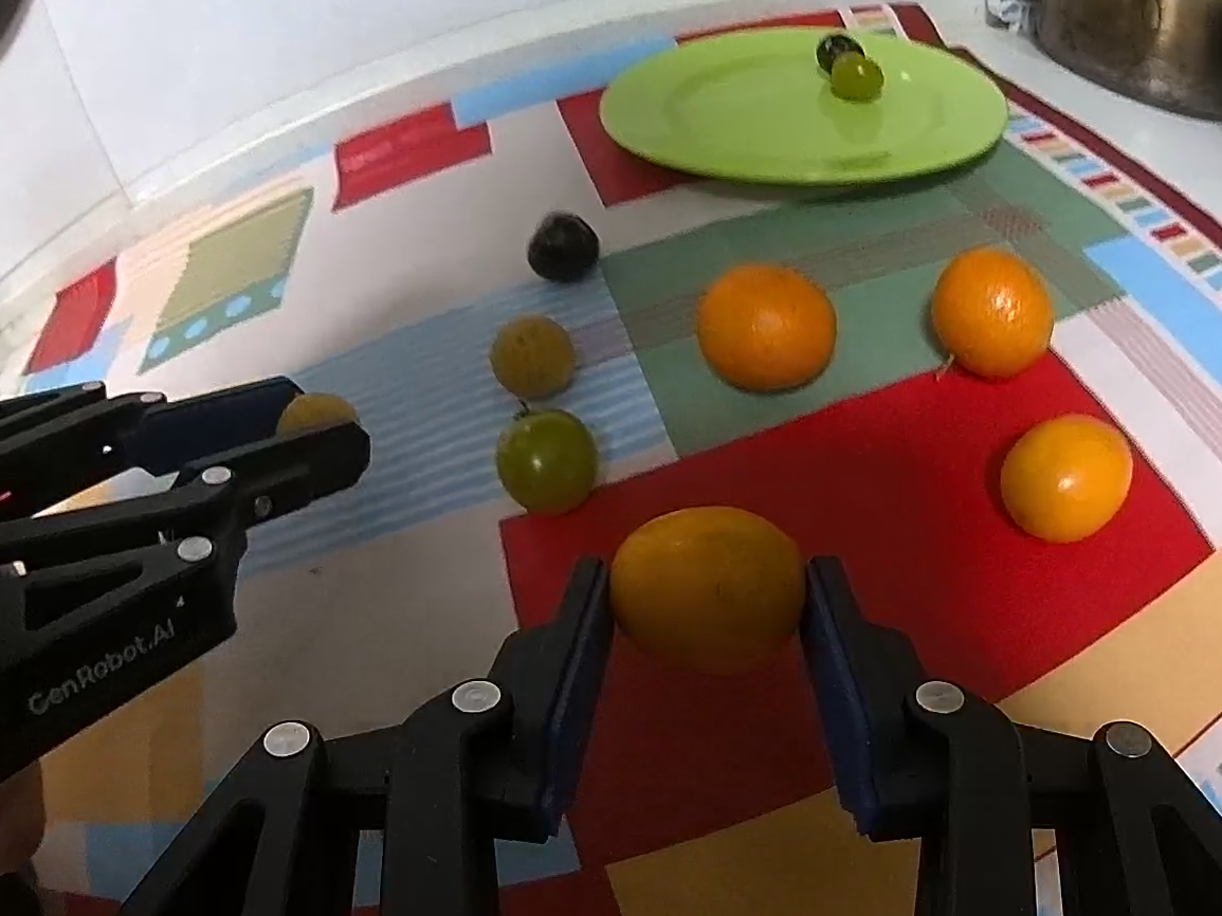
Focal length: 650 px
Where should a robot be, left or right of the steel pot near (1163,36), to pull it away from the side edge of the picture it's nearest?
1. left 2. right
1. left
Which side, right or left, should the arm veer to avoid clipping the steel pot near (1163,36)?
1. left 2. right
1. left
